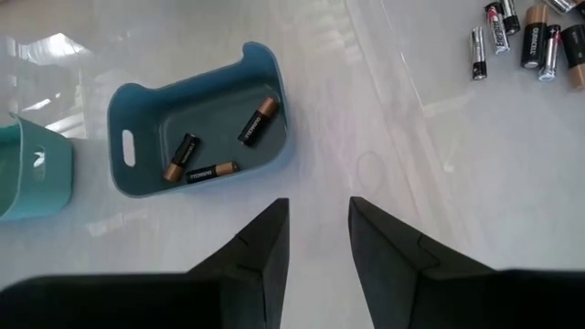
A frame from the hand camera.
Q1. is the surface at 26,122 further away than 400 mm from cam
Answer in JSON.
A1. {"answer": false}

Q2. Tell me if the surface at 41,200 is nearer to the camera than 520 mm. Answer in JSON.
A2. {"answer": true}

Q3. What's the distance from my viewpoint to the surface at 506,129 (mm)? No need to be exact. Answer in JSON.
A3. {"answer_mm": 236}

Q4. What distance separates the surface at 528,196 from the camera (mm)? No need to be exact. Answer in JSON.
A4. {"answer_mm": 224}

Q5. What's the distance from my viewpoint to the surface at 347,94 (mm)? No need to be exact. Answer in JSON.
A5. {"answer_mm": 272}

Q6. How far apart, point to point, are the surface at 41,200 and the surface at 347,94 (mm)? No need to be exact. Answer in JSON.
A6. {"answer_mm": 313}

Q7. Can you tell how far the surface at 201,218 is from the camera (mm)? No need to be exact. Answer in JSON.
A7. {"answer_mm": 284}

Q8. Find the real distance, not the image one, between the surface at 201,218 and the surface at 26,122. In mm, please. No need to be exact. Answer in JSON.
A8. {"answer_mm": 194}

